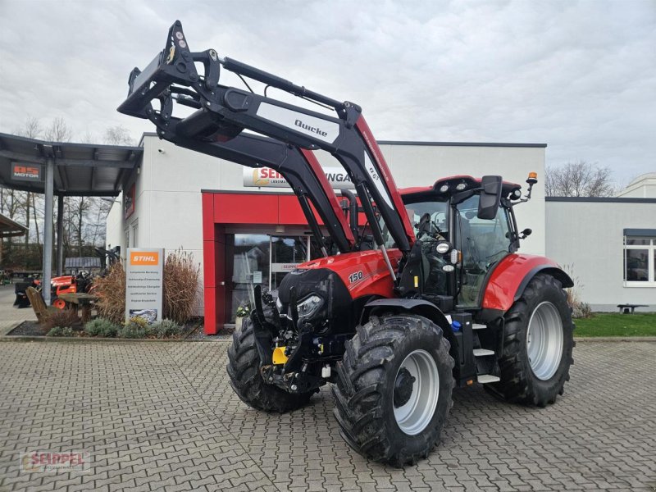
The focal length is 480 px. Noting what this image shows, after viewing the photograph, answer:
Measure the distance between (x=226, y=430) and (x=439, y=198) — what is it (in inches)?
133

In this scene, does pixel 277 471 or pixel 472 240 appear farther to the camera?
pixel 472 240

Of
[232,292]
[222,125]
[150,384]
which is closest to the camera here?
[222,125]

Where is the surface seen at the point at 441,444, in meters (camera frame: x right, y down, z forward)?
(1.06, 1.85, 4.50)

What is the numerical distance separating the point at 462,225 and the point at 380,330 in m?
1.97

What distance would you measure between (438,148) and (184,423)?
1093 centimetres

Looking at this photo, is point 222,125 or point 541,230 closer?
point 222,125

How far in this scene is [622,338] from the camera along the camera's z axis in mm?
10422

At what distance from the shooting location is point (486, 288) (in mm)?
5449

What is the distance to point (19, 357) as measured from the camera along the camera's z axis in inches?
337

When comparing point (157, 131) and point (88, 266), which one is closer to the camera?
point (157, 131)

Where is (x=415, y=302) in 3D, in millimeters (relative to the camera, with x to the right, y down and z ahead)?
(766, 500, 4242)

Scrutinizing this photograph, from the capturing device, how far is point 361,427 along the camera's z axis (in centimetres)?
370

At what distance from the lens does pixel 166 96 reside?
3.91 m

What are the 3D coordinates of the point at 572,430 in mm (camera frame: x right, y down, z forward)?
(2474, 1869, 4887)

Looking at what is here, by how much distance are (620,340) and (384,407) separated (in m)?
8.84

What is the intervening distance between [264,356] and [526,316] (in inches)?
112

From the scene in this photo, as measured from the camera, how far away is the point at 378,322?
423 centimetres

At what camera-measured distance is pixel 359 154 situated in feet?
14.6

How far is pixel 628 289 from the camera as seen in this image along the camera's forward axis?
15.6m

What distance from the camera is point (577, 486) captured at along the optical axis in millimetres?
3660

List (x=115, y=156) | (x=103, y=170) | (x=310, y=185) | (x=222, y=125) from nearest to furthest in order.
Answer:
(x=222, y=125) → (x=310, y=185) → (x=115, y=156) → (x=103, y=170)

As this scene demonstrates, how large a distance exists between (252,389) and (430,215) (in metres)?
2.66
